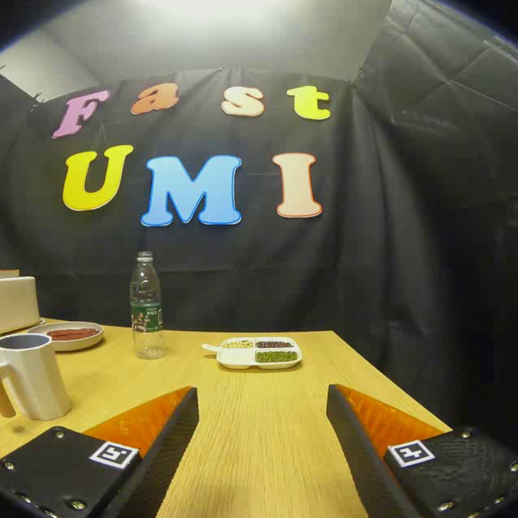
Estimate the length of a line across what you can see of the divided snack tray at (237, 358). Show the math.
True size ≈ 14.8 cm
Edge pixels: (216, 353), (301, 353)
Apparent size = 301 − 216 = 85 px
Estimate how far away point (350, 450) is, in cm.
9.3
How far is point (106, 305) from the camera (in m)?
0.81
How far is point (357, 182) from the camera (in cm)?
86.2
